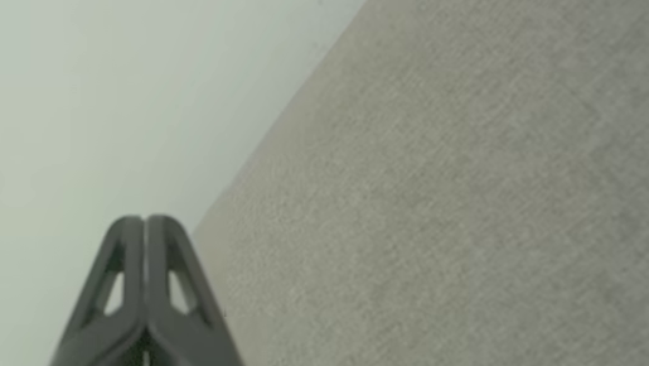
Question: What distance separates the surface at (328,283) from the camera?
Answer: about 0.313 meters

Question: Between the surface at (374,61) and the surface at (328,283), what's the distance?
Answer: about 0.134 meters

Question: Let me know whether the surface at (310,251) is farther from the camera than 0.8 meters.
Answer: no

